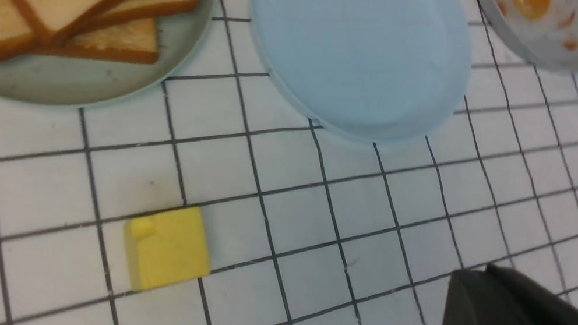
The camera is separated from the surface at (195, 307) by 0.29 m.
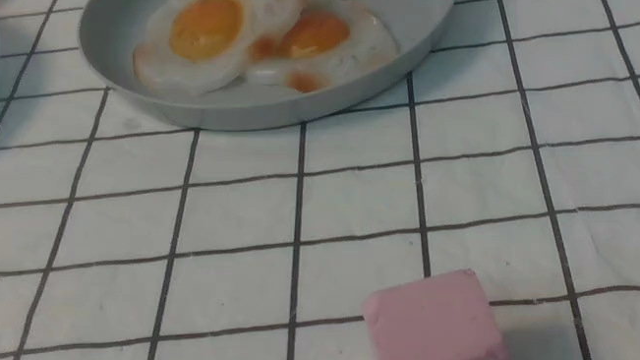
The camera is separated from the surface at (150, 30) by 0.45 m.
